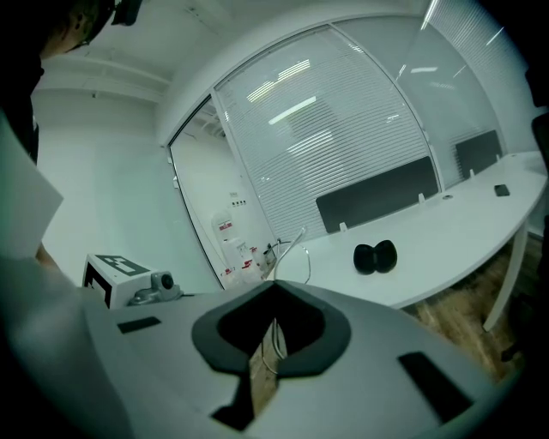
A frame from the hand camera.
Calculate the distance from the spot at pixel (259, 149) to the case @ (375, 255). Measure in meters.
0.882 m
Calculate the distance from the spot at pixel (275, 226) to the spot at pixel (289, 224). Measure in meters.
0.102 m
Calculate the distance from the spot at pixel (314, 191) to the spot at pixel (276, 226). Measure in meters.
0.346 m
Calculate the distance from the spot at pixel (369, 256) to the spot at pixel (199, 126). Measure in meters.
3.288 m
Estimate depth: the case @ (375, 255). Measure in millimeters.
It's roughly 348 mm from the lens.
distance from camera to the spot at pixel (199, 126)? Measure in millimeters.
It's 2111 mm away.
